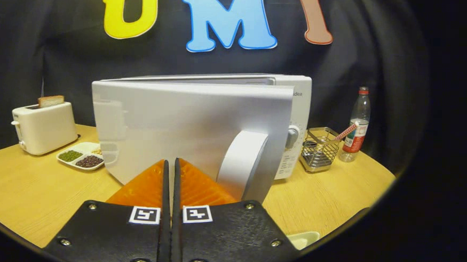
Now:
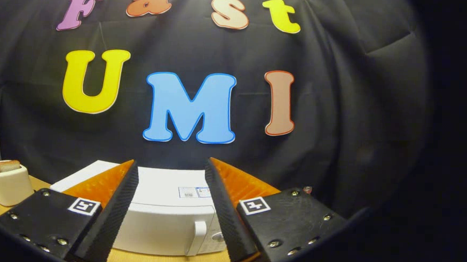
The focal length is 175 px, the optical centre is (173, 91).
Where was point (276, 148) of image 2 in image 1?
[322, 59]
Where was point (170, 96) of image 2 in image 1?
[207, 8]
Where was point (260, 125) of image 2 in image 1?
[299, 31]
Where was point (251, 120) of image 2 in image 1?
[289, 26]
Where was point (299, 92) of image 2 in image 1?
[329, 7]
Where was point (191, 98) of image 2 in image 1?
[227, 8]
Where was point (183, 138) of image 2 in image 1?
[227, 45]
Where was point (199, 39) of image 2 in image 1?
out of view
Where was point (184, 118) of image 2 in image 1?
[224, 26]
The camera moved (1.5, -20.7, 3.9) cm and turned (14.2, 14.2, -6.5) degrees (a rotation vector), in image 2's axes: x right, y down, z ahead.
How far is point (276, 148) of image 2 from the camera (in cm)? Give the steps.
Same point in image 1: (322, 59)
Lens distortion: too large to triangulate
Depth: about 56.6 cm
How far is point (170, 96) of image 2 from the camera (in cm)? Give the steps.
Same point in image 1: (207, 8)
Lens distortion: too large to triangulate
Depth: about 62.5 cm
